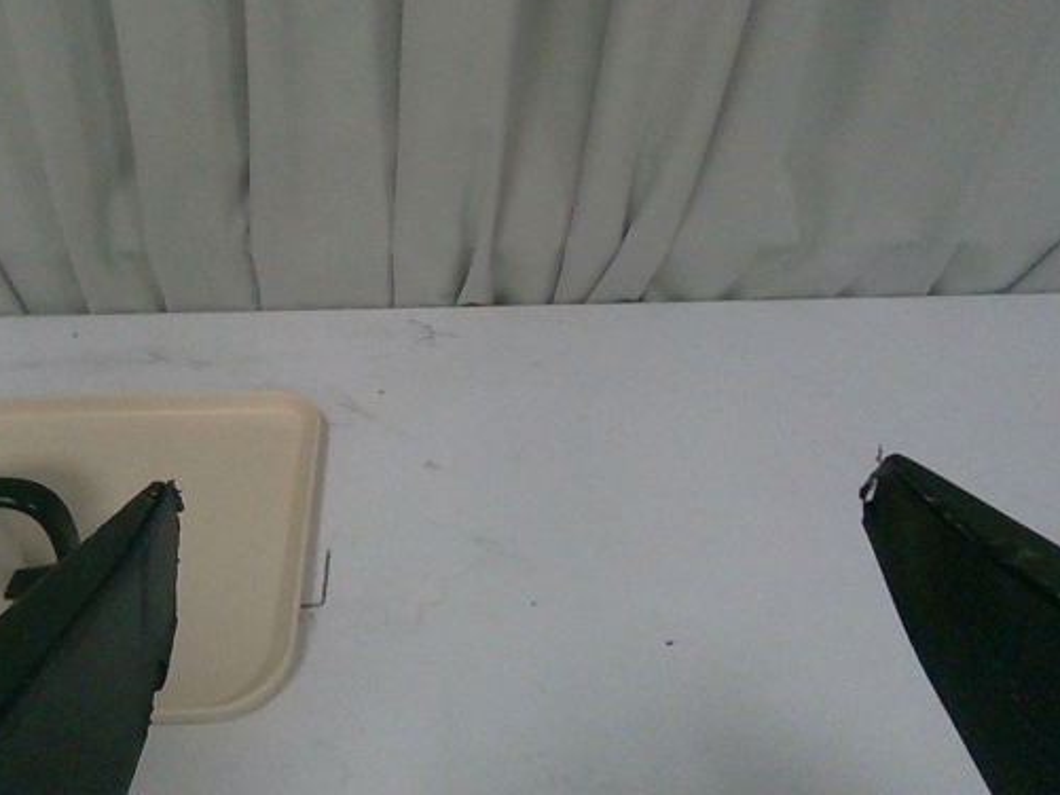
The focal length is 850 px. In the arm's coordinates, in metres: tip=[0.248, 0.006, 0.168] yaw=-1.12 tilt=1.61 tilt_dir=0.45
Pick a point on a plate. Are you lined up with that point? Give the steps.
Plate: pixel (240, 544)
Spot straight below the gripper: below the picture
Offset right in the picture ≈ -0.108 m
Offset up in the picture ≈ 0.257 m
Picture right, in the arm's axes = (cos(yaw), sin(yaw)) = (cos(-1.12), sin(-1.12)) = (0.436, -0.900)
Picture up, in the arm's axes = (-sin(yaw), cos(yaw)) = (0.900, 0.436)
Move = offset right × picture right + offset up × picture up = -0.108 × (0.436, -0.900) + 0.257 × (0.900, 0.436) = (0.184, 0.209) m
Goal = tip + move = (0.248, 0.006) + (0.184, 0.209) = (0.432, 0.215) m
Distance to move = √(0.184² + 0.209²) = 0.278 m
Lined up (within 0.02 m)? 0.278 ≥ 0.02, so no
